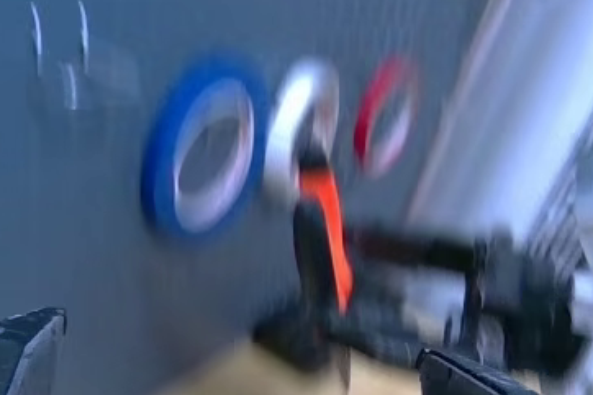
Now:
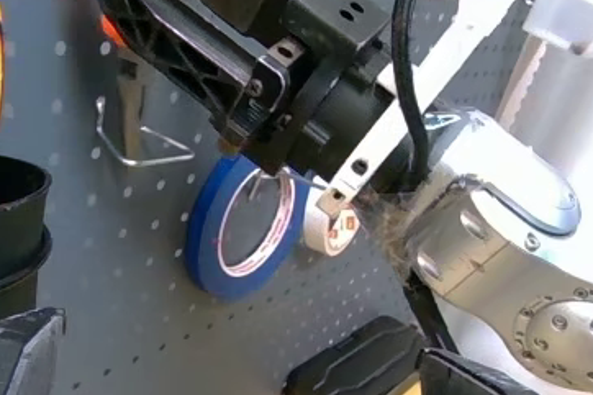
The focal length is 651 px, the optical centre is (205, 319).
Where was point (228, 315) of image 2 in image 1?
[188, 256]
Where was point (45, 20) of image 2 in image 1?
out of view
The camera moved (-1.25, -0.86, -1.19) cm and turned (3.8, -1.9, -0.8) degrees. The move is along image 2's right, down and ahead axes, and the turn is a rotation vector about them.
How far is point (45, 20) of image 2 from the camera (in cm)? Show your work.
Match in image 1: out of view, so can't triangulate
Depth ~ 26.9 cm
